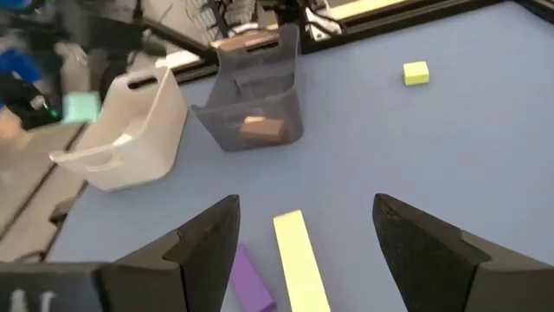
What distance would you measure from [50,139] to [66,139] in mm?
213

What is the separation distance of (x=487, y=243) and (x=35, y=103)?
785mm

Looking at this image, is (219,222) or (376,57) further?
(376,57)

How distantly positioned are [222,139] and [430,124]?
25.6 centimetres

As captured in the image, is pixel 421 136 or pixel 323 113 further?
pixel 323 113

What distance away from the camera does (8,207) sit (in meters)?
1.922

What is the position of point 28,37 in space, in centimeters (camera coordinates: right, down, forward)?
(-22.5, -10.8, 24.8)

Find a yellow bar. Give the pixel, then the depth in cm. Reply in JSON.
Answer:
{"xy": [300, 259], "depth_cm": 24.3}

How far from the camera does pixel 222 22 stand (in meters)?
2.391

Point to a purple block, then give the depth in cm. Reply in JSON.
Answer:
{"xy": [250, 279], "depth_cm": 24.7}

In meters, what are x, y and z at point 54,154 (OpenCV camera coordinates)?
(-0.288, -0.004, 0.356)

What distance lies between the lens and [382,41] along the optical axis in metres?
0.481

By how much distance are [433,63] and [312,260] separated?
33.9 cm

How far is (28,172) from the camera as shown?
7.113 ft

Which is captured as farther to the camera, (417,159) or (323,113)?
(323,113)

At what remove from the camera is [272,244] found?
27.9 cm

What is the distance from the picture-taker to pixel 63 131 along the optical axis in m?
2.488

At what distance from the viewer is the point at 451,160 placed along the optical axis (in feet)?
0.941

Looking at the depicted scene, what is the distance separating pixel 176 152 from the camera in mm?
409
